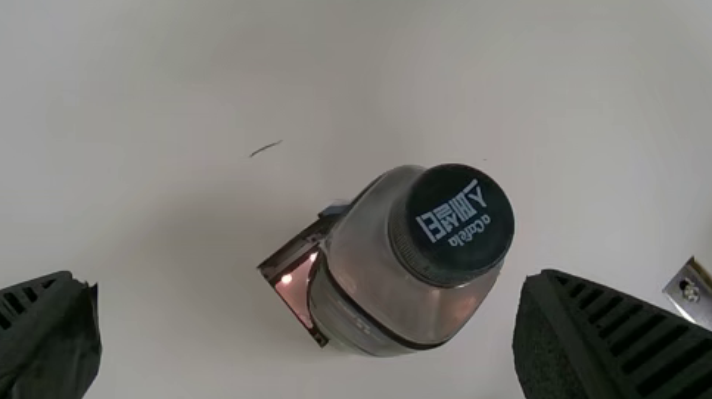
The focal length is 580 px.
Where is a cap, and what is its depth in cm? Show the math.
Location: (453, 220)
Opposite edges: (409, 270), (495, 184)
Span in pixels = √((495 - 409)² + (270 - 184)²) = 122 px
Physical span ≈ 4.1 cm
Distance = focal length · physical span / span in pixels = 580 · 4.1 / 122 = 19.5 cm
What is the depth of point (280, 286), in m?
0.336
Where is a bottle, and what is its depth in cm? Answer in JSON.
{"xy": [410, 261], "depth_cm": 18.7}
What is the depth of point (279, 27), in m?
0.380
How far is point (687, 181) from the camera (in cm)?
41.5
